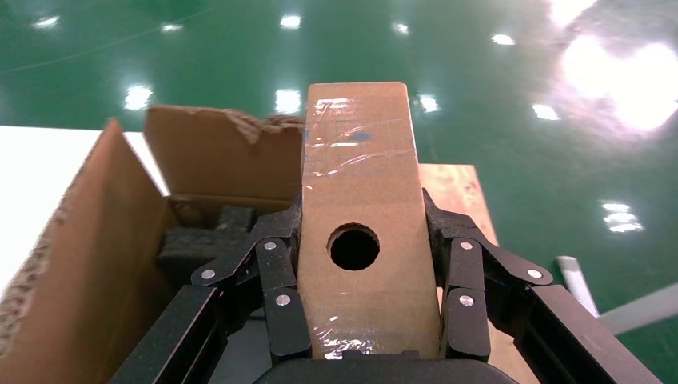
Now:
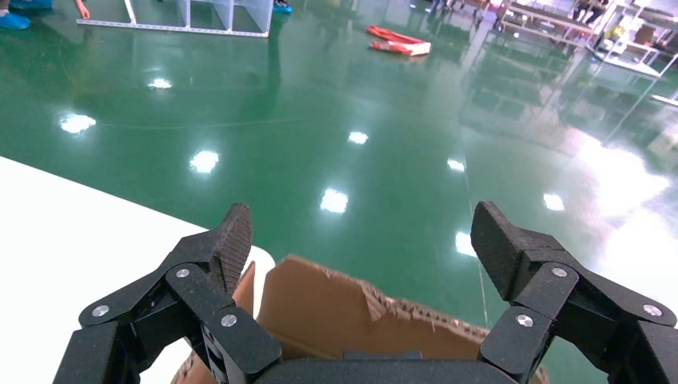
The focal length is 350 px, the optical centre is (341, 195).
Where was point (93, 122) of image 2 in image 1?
out of view
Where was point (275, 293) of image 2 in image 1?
[160, 151]
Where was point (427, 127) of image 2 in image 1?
out of view
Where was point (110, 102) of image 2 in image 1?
out of view
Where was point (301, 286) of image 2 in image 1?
[177, 133]
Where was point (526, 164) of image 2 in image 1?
out of view
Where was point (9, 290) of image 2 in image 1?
out of view
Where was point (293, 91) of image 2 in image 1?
out of view
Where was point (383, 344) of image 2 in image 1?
[277, 166]
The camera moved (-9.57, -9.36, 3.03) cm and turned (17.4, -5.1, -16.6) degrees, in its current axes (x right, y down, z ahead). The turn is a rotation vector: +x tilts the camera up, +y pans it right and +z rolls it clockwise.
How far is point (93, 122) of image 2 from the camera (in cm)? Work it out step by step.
Same point in image 1: out of view, so can't triangulate
Estimated depth ≈ 69.0 cm
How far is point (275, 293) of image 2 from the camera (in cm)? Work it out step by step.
Same point in image 1: (160, 151)
Lens distortion: small
Without the rotation = (160, 151) rotated by (-17.4, 5.1, 16.6) degrees = (203, 213)
Disparity in y = 213 − 293 = -80 px
Pixels from centre = 213 − 195 = 18 px
Depth = (focal length × move down − pixels from centre × move ahead) / disparity = (350 × (-9.36) − 18 × 3.03) / (-80) = (-3276 − 54.54) / (-80) = -3330.54 / (-80) = 41.6 cm
